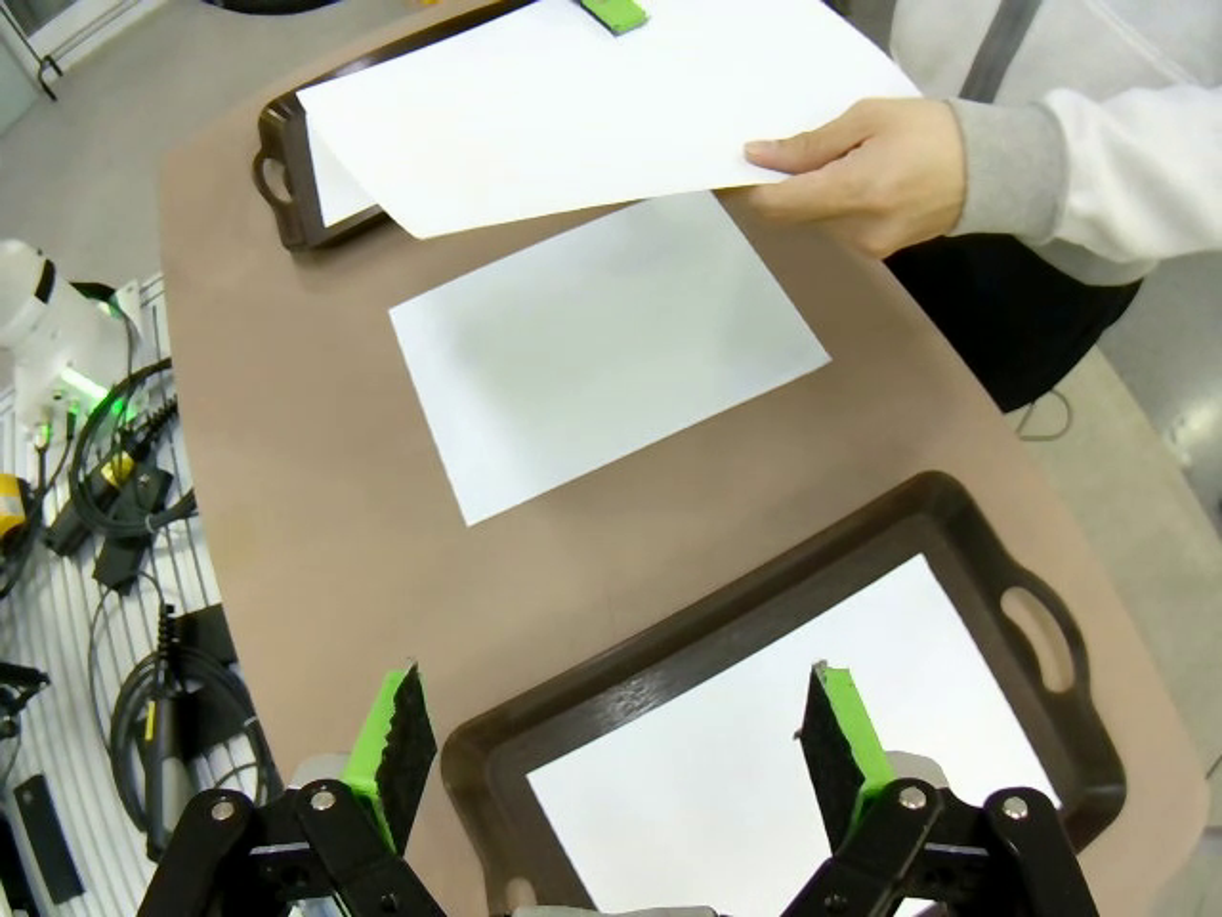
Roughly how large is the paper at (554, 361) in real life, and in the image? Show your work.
Real span ≈ 29.3 cm
Opposite edges: (428, 418), (764, 267)
Span in the image = √((764 - 428)² + (418 - 267)²) = 368 px
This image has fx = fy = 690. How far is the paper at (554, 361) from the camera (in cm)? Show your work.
Depth = focal length × real span / span in the image = 690 × 29.3 / 368 = 54.9 cm
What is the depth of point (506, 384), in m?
0.514
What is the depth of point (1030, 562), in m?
0.431
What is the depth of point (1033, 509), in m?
0.445
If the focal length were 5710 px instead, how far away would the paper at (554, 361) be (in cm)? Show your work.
Depth = focal length × real span / span in the image = 5710 × 29.3 / 368 = 454.6 cm
